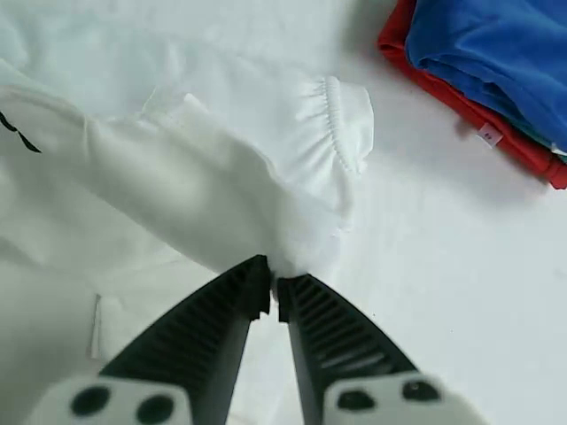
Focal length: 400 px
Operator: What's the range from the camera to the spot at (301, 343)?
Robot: Looks like 96mm.
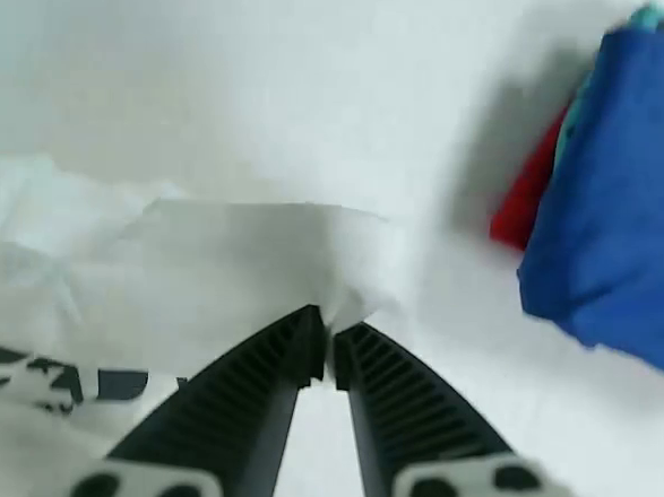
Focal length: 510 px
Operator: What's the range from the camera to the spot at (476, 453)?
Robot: Looks like 83mm.
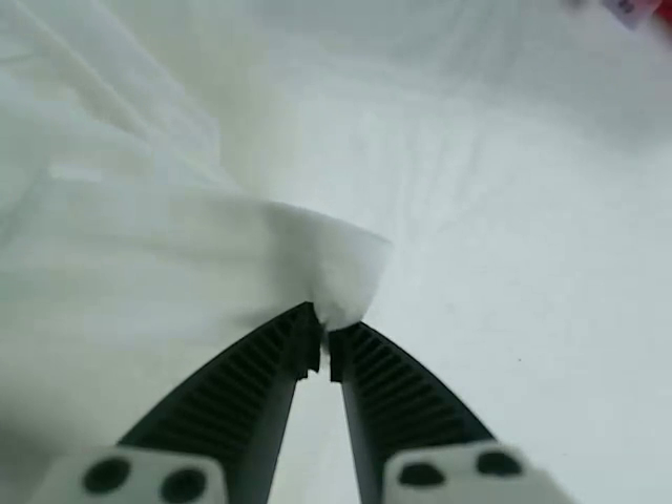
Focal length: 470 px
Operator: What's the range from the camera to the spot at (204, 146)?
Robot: Looks like 162mm.
